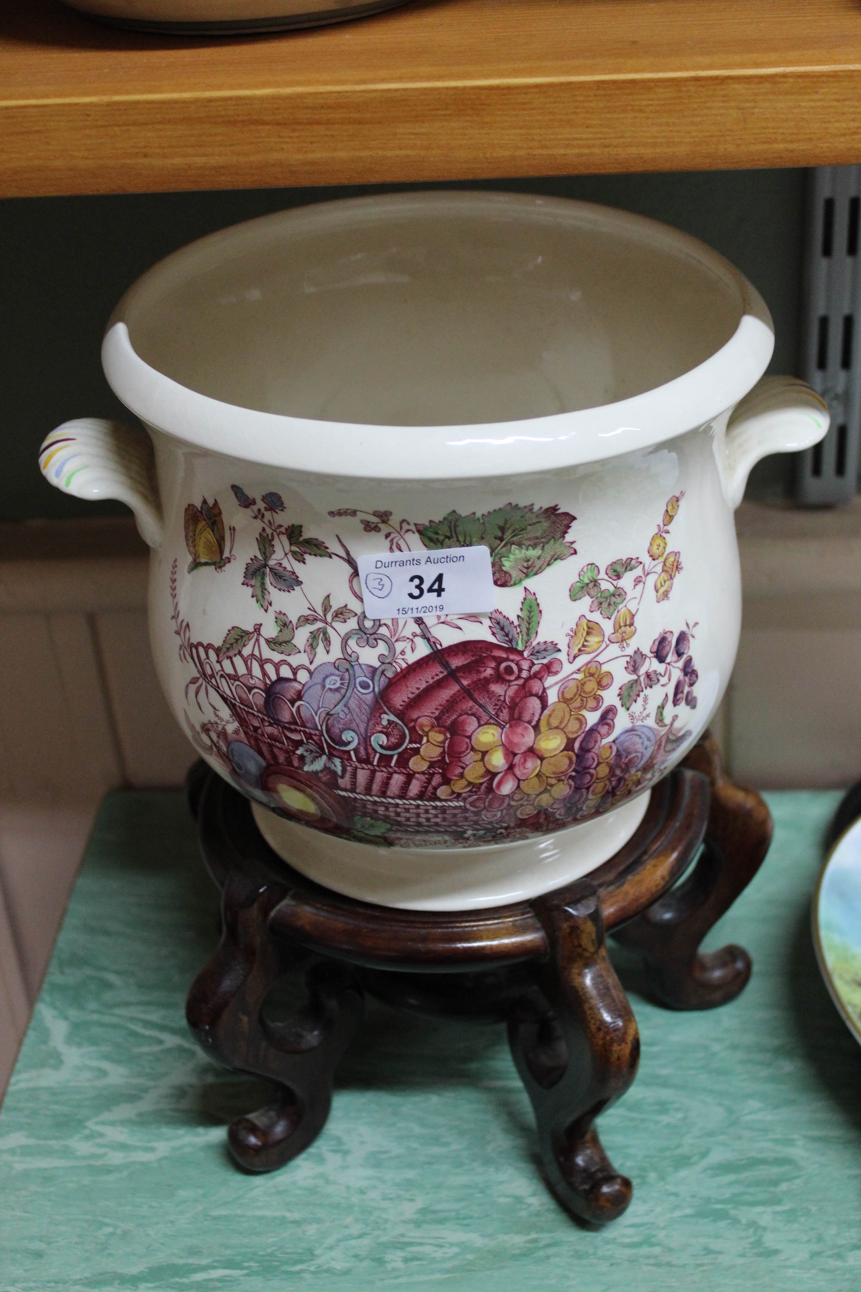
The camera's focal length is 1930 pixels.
- Along whichever side is longest, how long is the carved wooden stand?
A: 9.9 cm
B: 2.3 cm
C: 20.7 cm
D: 4.7 cm
- C
- Which has the lower depth value, the carved wooden stand or the pot rim?
A: the carved wooden stand
B: the pot rim
- B
- What size is the pot rim along its longest edge?
A: 42.2 cm
B: 19.9 cm
- B
- Give an estimate of the distance between the pot rim at (469, 438) and the carved wooden stand at (477, 969).
A: 12.9 cm
B: 7.7 cm
C: 21.6 cm
- C
